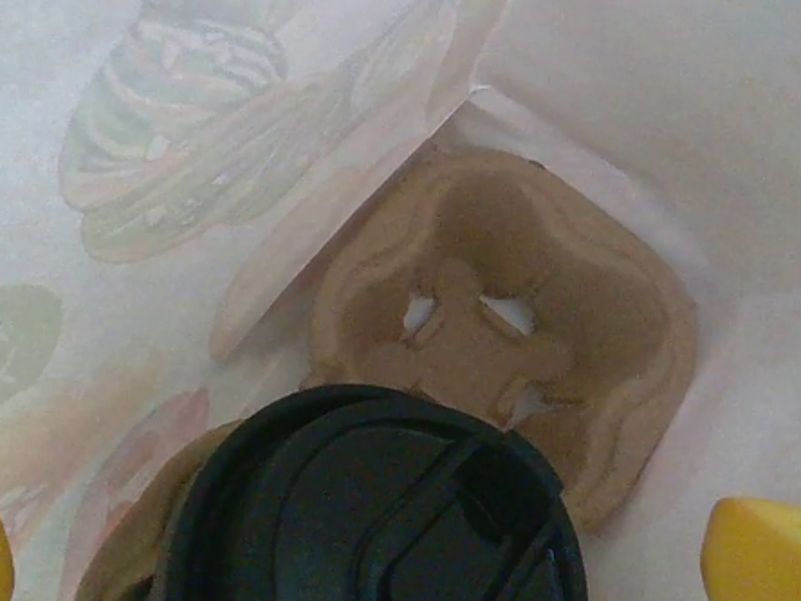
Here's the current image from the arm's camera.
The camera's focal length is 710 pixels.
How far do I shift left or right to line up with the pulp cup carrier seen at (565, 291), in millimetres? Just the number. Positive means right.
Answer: 79
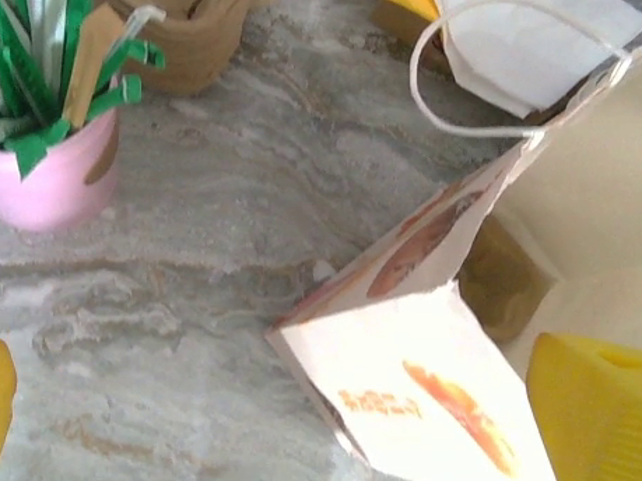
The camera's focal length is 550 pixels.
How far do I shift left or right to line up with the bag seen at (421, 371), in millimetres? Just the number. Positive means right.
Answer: 62
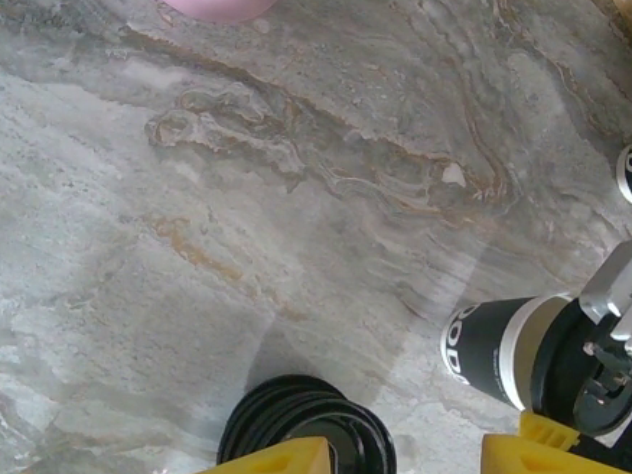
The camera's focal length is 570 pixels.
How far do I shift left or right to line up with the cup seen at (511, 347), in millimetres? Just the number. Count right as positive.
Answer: 67
